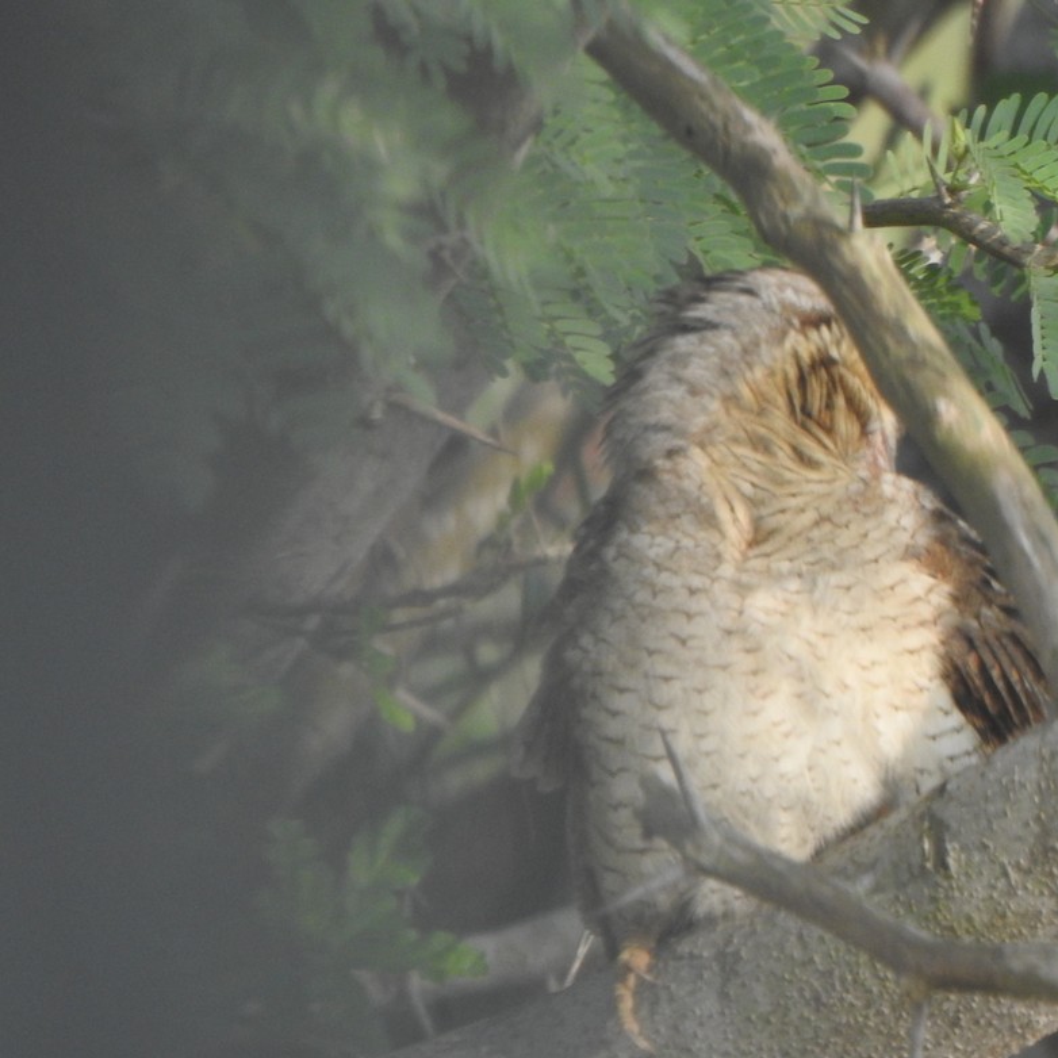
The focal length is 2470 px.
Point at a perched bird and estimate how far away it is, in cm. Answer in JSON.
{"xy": [762, 614], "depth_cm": 43.7}
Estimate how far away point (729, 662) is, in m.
0.43
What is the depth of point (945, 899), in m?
0.35
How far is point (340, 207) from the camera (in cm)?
24.2
